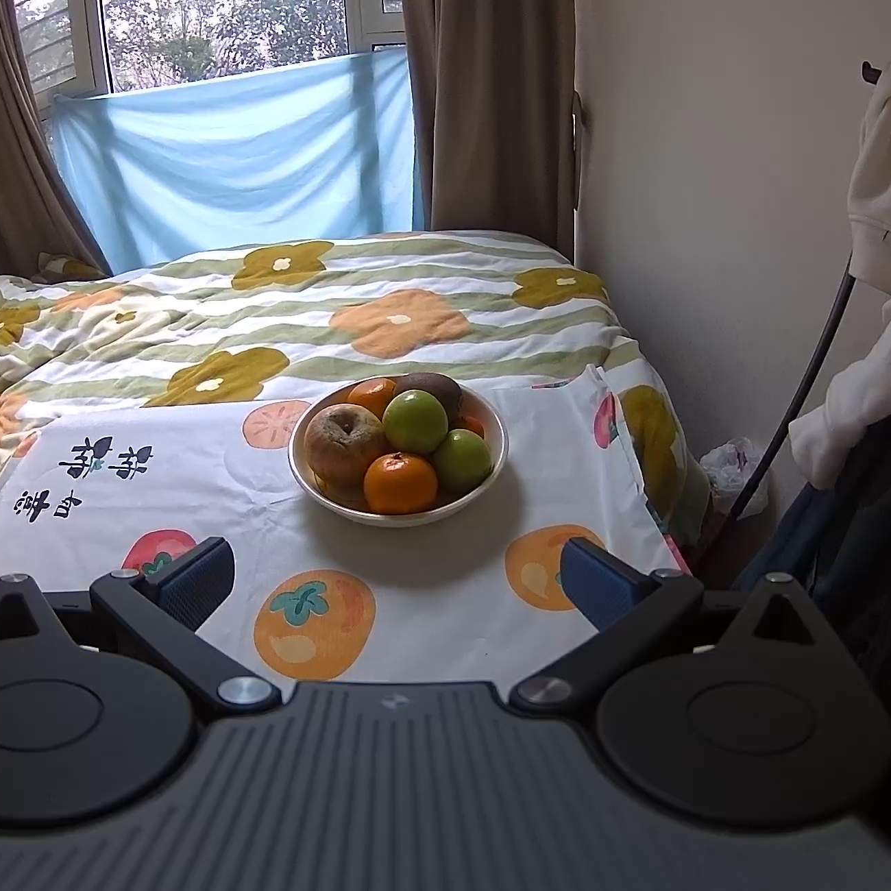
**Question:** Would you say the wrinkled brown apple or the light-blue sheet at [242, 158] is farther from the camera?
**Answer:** the light-blue sheet

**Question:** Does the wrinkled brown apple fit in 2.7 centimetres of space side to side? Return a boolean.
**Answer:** false

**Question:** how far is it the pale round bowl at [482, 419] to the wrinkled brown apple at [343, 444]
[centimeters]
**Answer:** 15.1 centimetres

